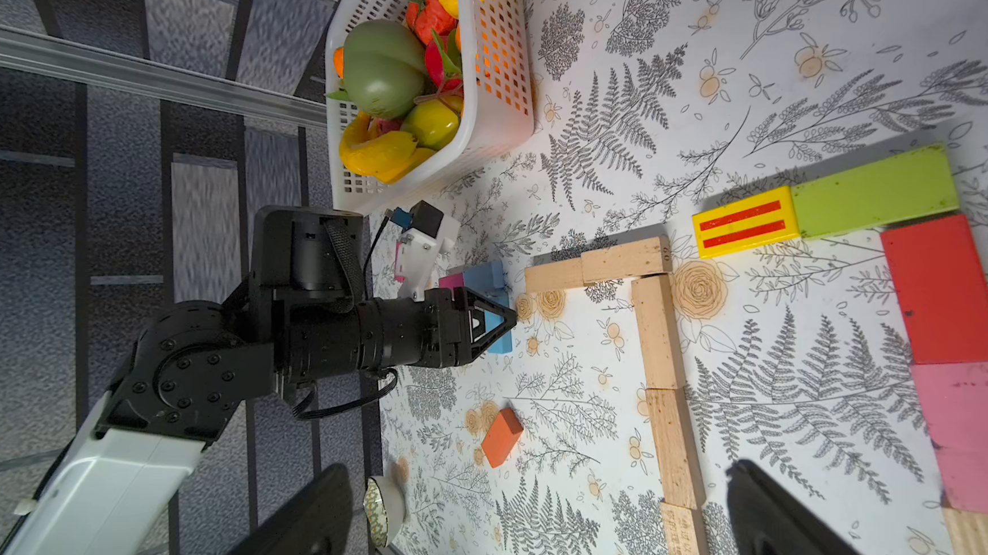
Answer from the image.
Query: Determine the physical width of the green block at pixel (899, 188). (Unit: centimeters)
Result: 2.9 centimeters
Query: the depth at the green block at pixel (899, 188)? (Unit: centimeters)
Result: 18.4 centimeters
